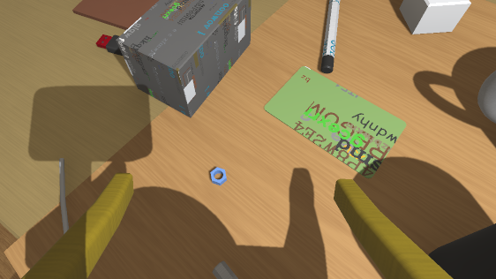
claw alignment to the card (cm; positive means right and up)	[+7.7, +0.9]
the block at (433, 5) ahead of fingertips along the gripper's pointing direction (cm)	11.5
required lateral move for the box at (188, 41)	left
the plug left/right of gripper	left
